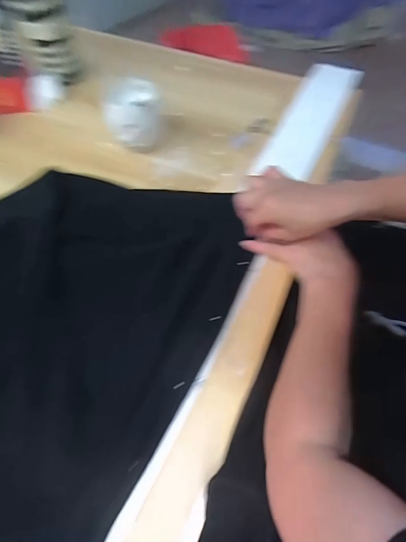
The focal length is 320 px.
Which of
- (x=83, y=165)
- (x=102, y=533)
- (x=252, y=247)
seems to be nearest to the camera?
(x=102, y=533)

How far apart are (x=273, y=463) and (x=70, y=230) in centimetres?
35.9

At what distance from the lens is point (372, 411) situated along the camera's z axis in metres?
0.29

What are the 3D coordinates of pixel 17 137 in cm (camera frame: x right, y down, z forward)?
(-32.7, -23.2, 57.0)

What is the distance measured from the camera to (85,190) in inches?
18.35

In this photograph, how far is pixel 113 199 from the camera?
46.0 cm

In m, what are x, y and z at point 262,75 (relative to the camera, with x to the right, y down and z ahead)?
(0.112, -0.369, 0.633)

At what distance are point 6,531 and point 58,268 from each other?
273mm

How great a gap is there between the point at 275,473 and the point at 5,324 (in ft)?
1.08

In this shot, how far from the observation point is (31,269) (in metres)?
0.39

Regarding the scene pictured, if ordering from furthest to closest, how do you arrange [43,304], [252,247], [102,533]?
[252,247] → [43,304] → [102,533]

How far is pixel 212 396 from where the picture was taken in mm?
346

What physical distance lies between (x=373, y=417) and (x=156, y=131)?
51.4 cm

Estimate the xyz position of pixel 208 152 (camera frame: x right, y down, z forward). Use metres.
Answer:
(0.008, -0.198, 0.549)

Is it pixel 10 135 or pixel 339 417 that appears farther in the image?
pixel 10 135

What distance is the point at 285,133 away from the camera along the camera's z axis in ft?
2.17

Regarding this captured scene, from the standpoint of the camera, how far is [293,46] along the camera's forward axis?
1.96 m

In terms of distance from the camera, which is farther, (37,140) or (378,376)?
(37,140)

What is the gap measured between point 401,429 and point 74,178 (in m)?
0.52

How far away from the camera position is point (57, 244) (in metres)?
0.41

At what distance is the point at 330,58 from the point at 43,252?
2.27 meters

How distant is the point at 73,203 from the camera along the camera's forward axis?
0.45m

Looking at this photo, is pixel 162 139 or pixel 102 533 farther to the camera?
pixel 162 139
